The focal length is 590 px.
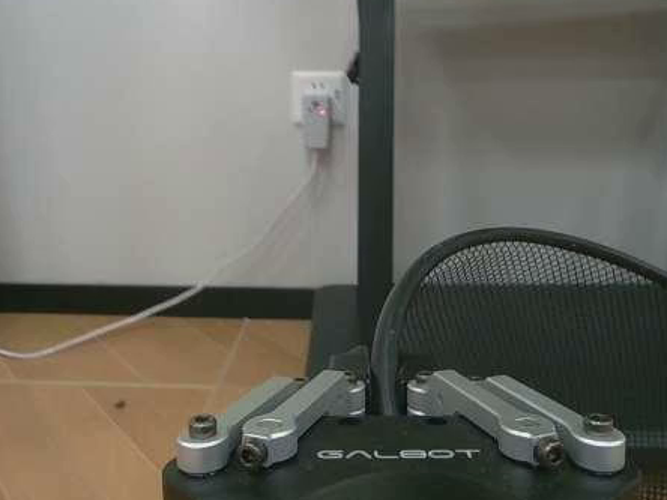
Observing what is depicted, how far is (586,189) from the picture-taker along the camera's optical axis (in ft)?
3.205

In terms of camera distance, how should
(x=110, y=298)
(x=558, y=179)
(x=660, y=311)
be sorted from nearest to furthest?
(x=660, y=311) < (x=558, y=179) < (x=110, y=298)

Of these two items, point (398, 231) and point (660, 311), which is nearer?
point (660, 311)

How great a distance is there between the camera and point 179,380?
88.3 centimetres

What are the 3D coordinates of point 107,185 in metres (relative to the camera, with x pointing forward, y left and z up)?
(1.027, 0.392, 0.112)

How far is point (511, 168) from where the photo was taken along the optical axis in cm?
97.5

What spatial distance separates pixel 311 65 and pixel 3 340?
687 millimetres

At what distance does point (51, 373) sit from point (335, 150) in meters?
0.558

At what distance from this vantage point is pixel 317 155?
38.85 inches

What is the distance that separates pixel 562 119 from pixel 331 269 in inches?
18.17

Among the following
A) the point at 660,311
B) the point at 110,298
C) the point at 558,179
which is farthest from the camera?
the point at 110,298

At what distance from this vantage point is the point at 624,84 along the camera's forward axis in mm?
921

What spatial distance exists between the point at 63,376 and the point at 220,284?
0.294 m

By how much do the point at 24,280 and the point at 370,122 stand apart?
2.491ft

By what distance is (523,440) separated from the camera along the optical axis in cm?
13.4

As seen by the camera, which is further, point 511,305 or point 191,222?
point 191,222

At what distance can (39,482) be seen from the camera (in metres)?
0.677

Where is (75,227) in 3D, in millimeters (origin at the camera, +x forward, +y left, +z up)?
(1055, 457, 40)

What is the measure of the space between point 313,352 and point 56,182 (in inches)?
22.78

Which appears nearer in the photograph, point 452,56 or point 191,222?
point 452,56

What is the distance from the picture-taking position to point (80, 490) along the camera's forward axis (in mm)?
666

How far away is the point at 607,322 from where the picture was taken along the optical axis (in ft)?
2.794

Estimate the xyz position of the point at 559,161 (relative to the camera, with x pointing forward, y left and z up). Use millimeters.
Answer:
(966, -374, 147)
